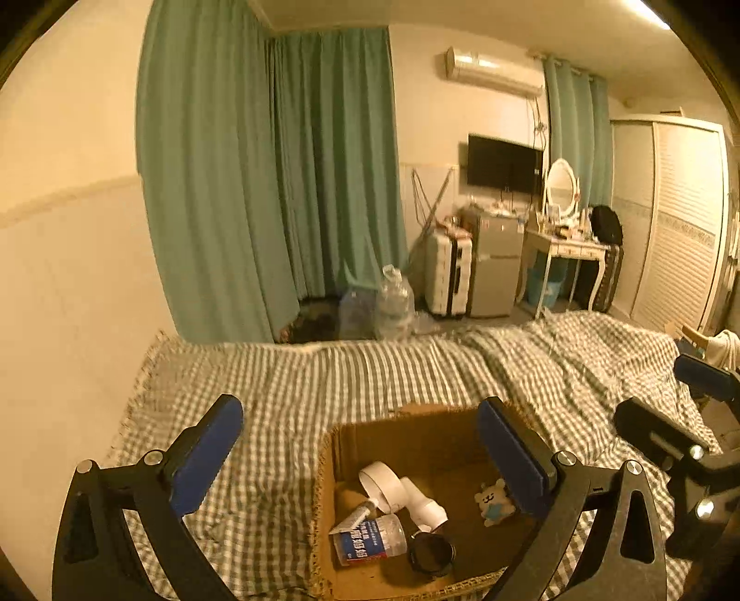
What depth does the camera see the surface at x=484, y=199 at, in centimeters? 208 cm.
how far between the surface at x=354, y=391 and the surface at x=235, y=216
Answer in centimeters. 114 cm.
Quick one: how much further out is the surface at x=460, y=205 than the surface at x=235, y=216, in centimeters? 85 cm.
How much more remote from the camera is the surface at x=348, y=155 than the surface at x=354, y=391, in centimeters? 134 cm.
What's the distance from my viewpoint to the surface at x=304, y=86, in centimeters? 170 cm.
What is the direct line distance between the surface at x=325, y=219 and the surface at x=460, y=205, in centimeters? 112 cm.
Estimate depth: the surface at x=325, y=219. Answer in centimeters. 220 cm.
